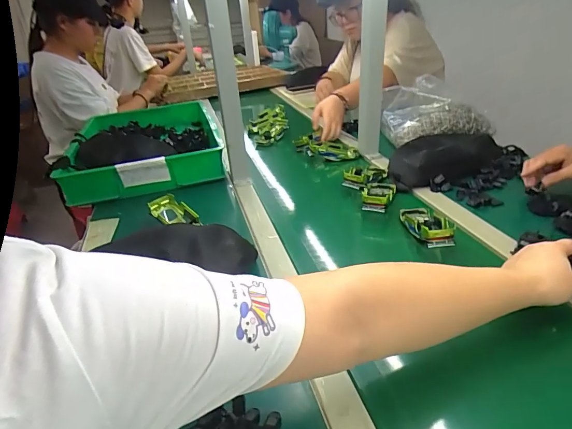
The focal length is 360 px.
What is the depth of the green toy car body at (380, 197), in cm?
71.5
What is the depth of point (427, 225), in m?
0.599
